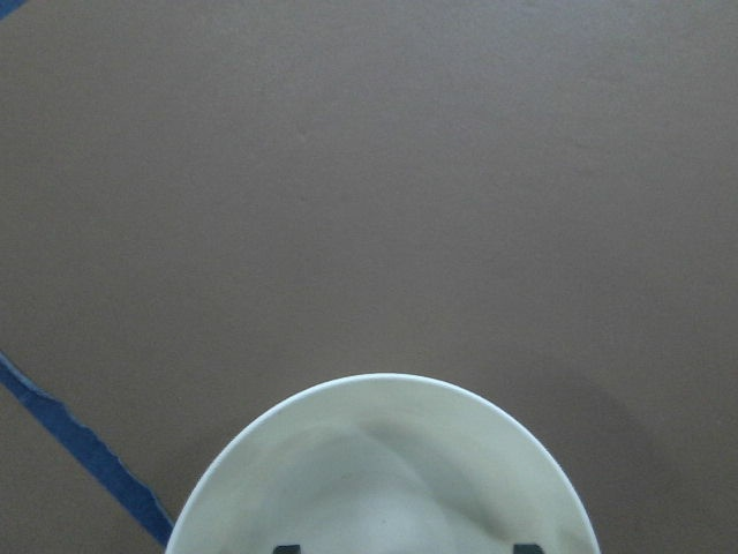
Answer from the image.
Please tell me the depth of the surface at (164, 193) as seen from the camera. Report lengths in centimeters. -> Somewhere near 21.6 cm.
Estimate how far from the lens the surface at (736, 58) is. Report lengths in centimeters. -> Roughly 26.0 cm.
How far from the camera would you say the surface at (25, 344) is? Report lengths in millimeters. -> I'd say 196 mm.
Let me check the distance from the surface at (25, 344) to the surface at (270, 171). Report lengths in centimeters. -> About 11.2 cm apart.
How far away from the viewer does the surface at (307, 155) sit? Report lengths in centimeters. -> It's 22.6 cm away.
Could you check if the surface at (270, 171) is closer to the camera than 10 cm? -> no
